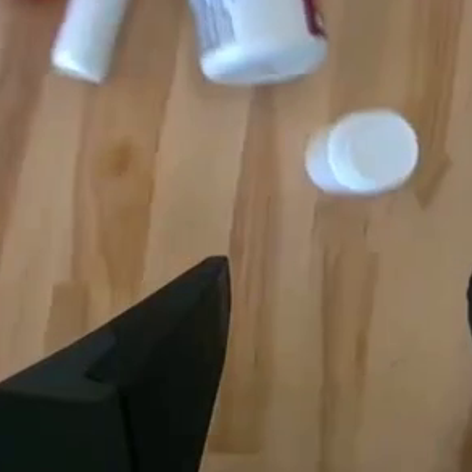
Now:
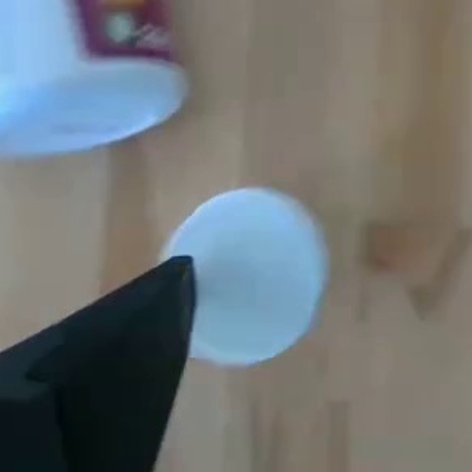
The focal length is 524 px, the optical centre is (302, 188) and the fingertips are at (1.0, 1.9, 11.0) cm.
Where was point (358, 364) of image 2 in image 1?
[386, 232]
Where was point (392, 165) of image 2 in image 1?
[411, 117]
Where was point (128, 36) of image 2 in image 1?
[319, 24]
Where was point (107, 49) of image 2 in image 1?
[315, 32]
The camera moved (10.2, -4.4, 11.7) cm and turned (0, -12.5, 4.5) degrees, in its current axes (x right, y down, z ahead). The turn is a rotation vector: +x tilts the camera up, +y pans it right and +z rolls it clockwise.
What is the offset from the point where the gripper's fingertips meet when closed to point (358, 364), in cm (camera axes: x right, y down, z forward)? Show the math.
Same point in image 1: (386, 232)
Lens distortion: small
Corrected for the turn = (386, 232) rotated by (0, 12.5, -4.5) degrees = (513, 223)
Disparity in x = 513 − 358 = 155 px
Pixels from centre = 513 − 302 = 211 px
Depth = (focal length × move right − pixels from centre × move ahead) / disparity = (524 × 10.2 − 211 × 11.7) / 155 = (5344.8 − 2468.7) / 155 = 2876.1 / 155 = 18.6 cm
Right of the camera = (x − centre x) × depth / focal length = (358 − 302) × 18.6 / 524 = 2.0 cm
Down from the camera = (y − centre y) × depth / focal length = (364 − 188) × 18.6 / 524 = 6.2 cm
From the fingertips = (right, down, depth) − fingertips = (2.0, 6.2, 18.6) − (1.0, 1.9, 11.0) = (1.0, 4.3, 7.6) cm
If I closed now, would that point be between the fingertips? no
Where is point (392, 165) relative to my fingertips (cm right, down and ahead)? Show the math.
Same point in image 1: (411, 117)
Lens distortion: small
Corrected for the turn = (411, 117) rotated by (0, 12.5, -4.5) degrees = (531, 98)
Disparity in x = 531 − 392 = 139 px
Pixels from centre = 531 − 302 = 229 px
Depth = (focal length × move right − pixels from centre × move ahead) / disparity = (524 × 10.2 − 229 × 11.7) / 139 = (5344.8 − 2679.3) / 139 = 2665.5 / 139 = 19.2 cm
Right of the camera = (x − centre x) × depth / focal length = (392 − 302) × 19.2 / 524 = 3.3 cm
Down from the camera = (y − centre y) × depth / focal length = (165 − 188) × 19.2 / 524 = -0.8 cm
From the fingertips = (right, down, depth) − fingertips = (3.3, -0.8, 19.2) − (1.0, 1.9, 11.0) = (2.3, -2.7, 8.2) cm
If I closed now, would that point be between the fingertips? no
